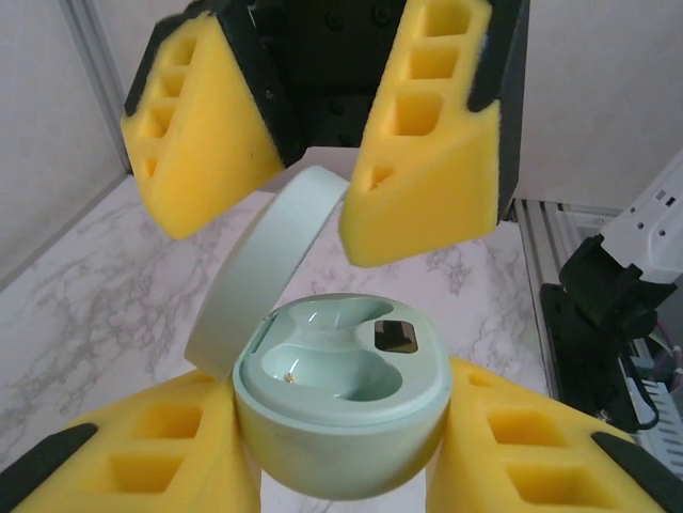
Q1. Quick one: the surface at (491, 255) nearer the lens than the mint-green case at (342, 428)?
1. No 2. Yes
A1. 1. No

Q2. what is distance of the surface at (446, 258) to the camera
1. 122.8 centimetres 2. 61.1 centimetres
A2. 2. 61.1 centimetres

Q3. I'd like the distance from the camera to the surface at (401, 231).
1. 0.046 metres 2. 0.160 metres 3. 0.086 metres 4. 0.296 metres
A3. 3. 0.086 metres

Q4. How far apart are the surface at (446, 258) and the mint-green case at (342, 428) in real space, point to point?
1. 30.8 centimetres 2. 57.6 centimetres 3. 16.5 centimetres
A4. 2. 57.6 centimetres

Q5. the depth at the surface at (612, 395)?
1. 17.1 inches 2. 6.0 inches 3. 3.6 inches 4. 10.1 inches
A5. 1. 17.1 inches

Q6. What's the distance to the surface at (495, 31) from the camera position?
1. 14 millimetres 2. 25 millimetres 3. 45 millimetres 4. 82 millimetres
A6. 4. 82 millimetres

